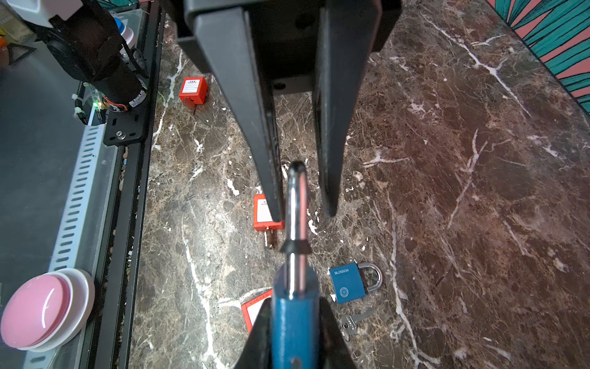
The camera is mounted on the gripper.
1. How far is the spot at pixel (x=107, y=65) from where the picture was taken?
It's about 0.324 meters away.
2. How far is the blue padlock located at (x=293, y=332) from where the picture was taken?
It's about 0.059 meters away.
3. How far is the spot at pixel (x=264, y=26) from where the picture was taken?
It's about 0.083 meters away.
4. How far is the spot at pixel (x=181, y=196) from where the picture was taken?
It's about 0.323 meters away.
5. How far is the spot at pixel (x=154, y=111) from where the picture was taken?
It's about 0.394 meters away.
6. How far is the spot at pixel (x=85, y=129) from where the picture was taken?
It's about 0.383 meters away.
